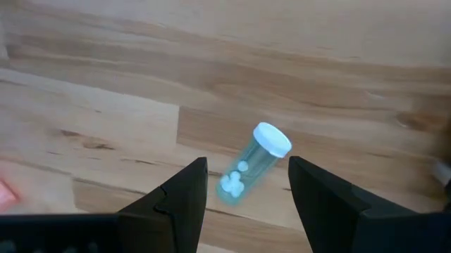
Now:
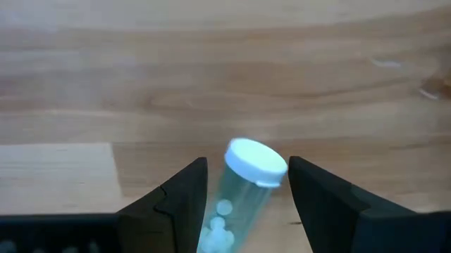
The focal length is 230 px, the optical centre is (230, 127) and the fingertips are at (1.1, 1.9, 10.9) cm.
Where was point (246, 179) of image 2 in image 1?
[263, 149]
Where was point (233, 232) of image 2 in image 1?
[244, 184]
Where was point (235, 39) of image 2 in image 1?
[280, 58]
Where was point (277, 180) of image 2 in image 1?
[282, 155]
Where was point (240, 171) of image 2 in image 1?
[261, 142]
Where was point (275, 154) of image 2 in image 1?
[285, 138]
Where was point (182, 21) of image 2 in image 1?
[250, 39]
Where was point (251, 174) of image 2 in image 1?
[267, 146]
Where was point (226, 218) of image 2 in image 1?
[242, 174]
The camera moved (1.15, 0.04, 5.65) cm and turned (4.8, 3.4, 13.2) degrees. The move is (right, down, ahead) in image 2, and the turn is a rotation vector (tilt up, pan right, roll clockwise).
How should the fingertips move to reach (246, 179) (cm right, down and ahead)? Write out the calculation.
Same point in image 1: (263, 149)
Lens distortion: small
Without the rotation = (263, 149) rotated by (-4.8, -3.4, -13.2) degrees = (256, 162)
Shift in y = 162 - 179 = -17 px
Pixels from centre = 162 - 127 = 35 px
Depth = (focal length * move down - pixels from centre * move ahead) / shift = (230 * 0.04 - 35 * 5.65) / (-17) = (9.2 - 197.75) / (-17) = -188.55 / (-17) = 11.1 cm
Right of the camera = (x - centre x) * depth / focal length = (246 - 230) * 11.1 / 230 = 0.8 cm
Down from the camera = (y - centre y) * depth / focal length = (179 - 127) * 11.1 / 230 = 2.5 cm
Offset = (right, down, depth) - fingertips = (0.8, 2.5, 11.1) - (1.1, 1.9, 10.9) = (-0.3, 0.6, 0.2) cm
Between the fingers? yes
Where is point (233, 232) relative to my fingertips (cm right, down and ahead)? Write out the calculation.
Same point in image 1: (244, 184)
Lens distortion: small
Without the rotation = (244, 184) rotated by (-4.8, -3.4, -13.2) degrees = (246, 201)
Shift in y = 201 - 232 = -31 px
Pixels from centre = 201 - 127 = 74 px
Depth = (focal length * move down - pixels from centre * move ahead) / shift = (230 * 0.04 - 74 * 5.65) / (-31) = (9.2 - 418.1) / (-31) = -408.9 / (-31) = 13.2 cm
Right of the camera = (x - centre x) * depth / focal length = (233 - 230) * 13.2 / 230 = 0.2 cm
Down from the camera = (y - centre y) * depth / focal length = (232 - 127) * 13.2 / 230 = 6.0 cm
Offset = (right, down, depth) - fingertips = (0.2, 6.0, 13.2) - (1.1, 1.9, 10.9) = (-0.9, 4.1, 2.3) cm
Between the fingers? no
